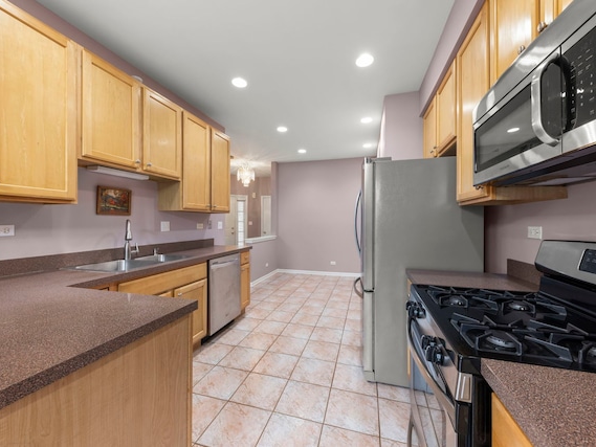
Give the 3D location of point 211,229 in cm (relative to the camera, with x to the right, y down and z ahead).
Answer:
(-124, 9, 365)

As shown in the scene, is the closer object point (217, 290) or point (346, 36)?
point (346, 36)

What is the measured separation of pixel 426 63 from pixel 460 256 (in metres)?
1.76

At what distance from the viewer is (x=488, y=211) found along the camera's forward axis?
6.37 feet

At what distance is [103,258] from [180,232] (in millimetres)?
962

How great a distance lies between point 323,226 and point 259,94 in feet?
11.3

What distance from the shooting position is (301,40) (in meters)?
2.04

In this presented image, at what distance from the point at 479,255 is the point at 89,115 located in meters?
2.86

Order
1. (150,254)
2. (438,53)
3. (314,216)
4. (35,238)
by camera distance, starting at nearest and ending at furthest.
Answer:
(35,238) → (438,53) → (150,254) → (314,216)

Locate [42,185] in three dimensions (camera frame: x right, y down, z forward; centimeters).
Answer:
(-150, -22, 149)

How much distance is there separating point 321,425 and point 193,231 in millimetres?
2542

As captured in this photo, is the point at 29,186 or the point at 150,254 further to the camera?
the point at 150,254

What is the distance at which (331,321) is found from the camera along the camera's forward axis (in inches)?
124

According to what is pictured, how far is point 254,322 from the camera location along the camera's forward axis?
10.1 ft

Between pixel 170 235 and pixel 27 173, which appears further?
pixel 170 235

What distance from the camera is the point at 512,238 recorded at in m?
1.62

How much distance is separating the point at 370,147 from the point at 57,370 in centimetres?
500

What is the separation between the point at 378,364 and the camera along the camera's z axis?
194 centimetres

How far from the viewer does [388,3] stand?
171 cm

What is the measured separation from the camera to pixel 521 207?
1.57m

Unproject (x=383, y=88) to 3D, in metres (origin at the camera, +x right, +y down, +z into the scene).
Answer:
(0.92, -1.45, 2.75)

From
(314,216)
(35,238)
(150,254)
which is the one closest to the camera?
(35,238)

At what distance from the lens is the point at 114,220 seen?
2312 millimetres
